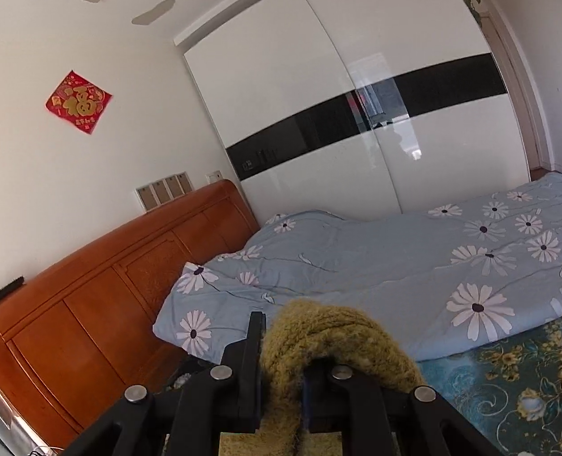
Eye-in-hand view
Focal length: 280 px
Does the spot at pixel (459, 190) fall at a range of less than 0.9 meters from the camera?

no

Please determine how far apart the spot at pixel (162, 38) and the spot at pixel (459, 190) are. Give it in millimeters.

A string stretched from the spot at pixel (162, 38) to the spot at pixel (459, 190) would measure 2530 millimeters.

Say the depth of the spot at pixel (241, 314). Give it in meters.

The spot at pixel (241, 314) lies at roughly 0.973 meters from the camera.

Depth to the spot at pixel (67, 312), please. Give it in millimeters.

Along the camera's viewing axis, the spot at pixel (67, 312) is 717 millimeters out.

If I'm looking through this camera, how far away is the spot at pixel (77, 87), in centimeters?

The depth of the spot at pixel (77, 87) is 105.3 centimeters.

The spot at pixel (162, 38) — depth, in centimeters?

From the lens, the spot at pixel (162, 38) is about 172.1 centimeters away.

